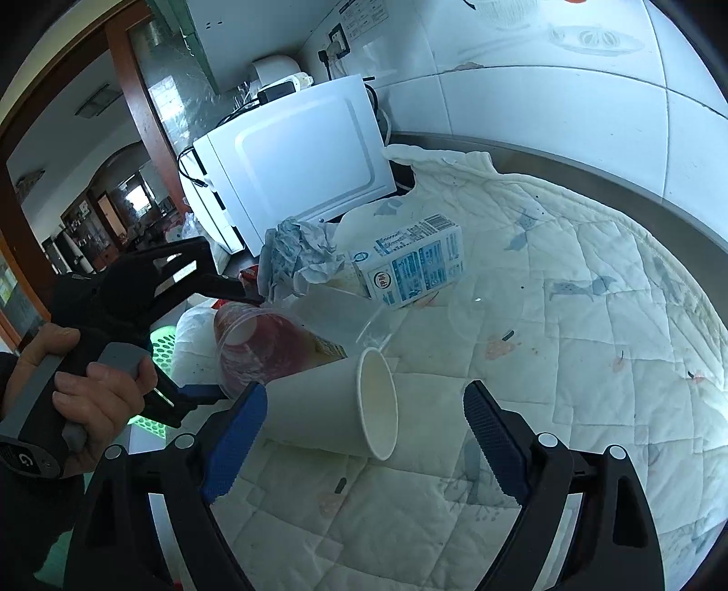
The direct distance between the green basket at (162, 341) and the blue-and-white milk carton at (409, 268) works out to 64.6 cm.
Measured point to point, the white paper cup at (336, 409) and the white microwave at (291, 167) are 39.3 cm apart.
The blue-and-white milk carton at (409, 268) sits 26.2 cm from the camera.
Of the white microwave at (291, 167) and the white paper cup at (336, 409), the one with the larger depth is the white microwave.
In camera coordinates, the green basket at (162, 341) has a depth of 57.3 cm.
